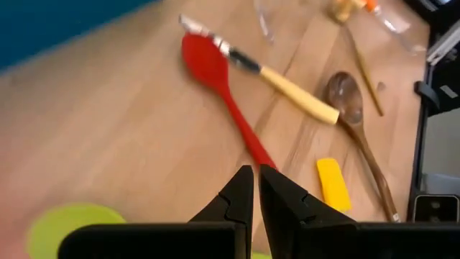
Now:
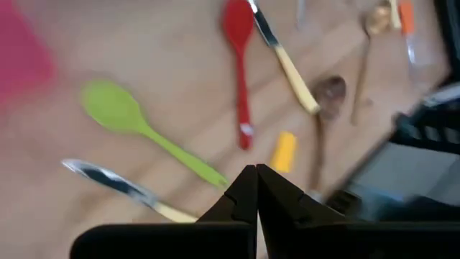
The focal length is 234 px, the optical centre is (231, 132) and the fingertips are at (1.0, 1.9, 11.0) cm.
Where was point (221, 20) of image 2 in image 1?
[187, 69]
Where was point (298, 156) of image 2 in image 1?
[352, 180]
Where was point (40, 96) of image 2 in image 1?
out of view
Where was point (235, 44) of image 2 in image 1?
[217, 89]
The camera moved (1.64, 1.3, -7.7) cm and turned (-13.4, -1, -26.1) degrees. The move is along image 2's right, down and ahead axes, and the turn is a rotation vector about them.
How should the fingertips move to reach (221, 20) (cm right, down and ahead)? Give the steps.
In image 1: (187, 69)
Lens distortion: small
Without the rotation = (187, 69) rotated by (13.4, 1, 26.1) degrees = (235, -7)
Shift in y = -7 - 20 = -27 px
Pixels from centre = -7 - 132 = -139 px
Depth = (focal length * move down - pixels from centre * move ahead) / shift = (234 * 1.3 - (-139) * (-7.7)) / (-27) = (304.2 - 1070.3) / (-27) = -766.1 / (-27) = 28.4 cm
Right of the camera = (x - centre x) * depth / focal length = (221 - 231) * 28.4 / 234 = -1.2 cm
Down from the camera = (y - centre y) * depth / focal length = (20 - 132) * 28.4 / 234 = -13.6 cm
From the fingertips = (right, down, depth) - fingertips = (-1.2, -13.6, 28.4) - (1.0, 1.9, 11.0) = (-2.2, -15.5, 17.4) cm
If I closed now, would that point be between the fingertips? no
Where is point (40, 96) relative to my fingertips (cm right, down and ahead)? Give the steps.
In image 1: out of view, so can't triangulate
Estimated depth ~ 22.6 cm
Right of the camera ~ -18.8 cm
Down from the camera ~ -3.5 cm
From the fingertips = (right, down, depth) - fingertips = (-18.8, -3.5, 22.6) - (1.0, 1.9, 11.0) = (-19.8, -5.4, 11.6) cm
If I closed now, would that point be between the fingertips? no
